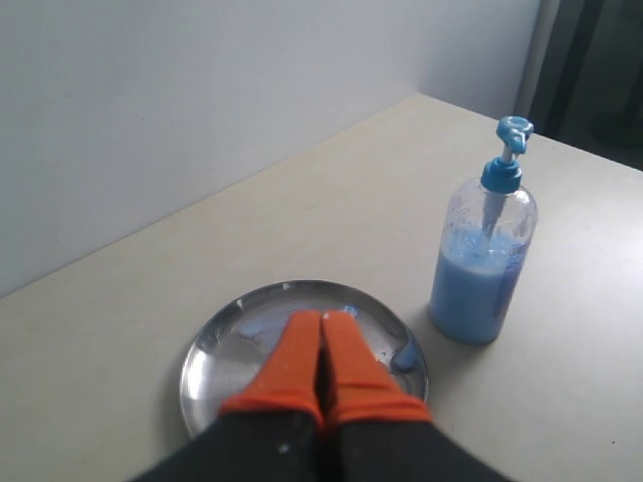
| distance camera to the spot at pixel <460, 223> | 0.502 m |
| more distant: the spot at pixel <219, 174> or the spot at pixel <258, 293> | the spot at pixel <219, 174> |
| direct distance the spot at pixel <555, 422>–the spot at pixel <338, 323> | 0.481 m |
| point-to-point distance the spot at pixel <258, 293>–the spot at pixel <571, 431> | 0.364 m |
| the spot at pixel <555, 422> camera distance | 0.493 m |
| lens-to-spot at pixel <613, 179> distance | 0.826 m |
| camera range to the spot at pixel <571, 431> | 0.485 m |
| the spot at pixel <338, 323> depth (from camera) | 0.109 m |
